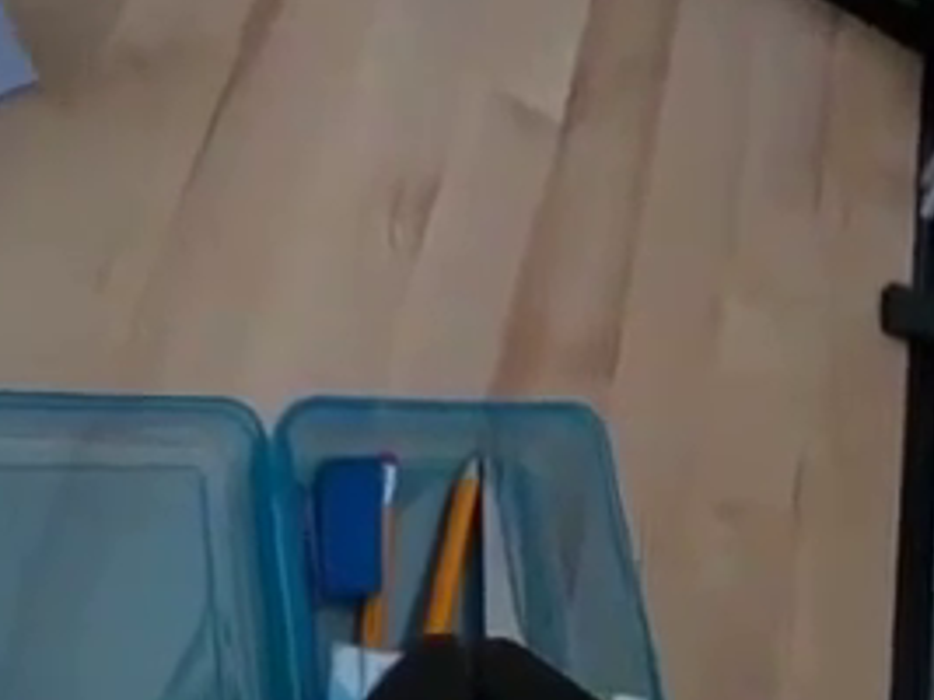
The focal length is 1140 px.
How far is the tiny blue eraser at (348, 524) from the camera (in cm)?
39.1
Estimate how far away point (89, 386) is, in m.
0.376
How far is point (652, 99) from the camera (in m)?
0.520
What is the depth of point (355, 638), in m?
0.381
